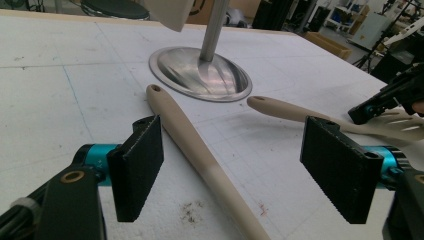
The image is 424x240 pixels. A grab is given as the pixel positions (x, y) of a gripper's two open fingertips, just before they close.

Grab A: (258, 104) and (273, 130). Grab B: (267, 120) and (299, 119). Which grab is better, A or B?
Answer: A

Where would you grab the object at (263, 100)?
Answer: [[236, 112], [303, 123]]

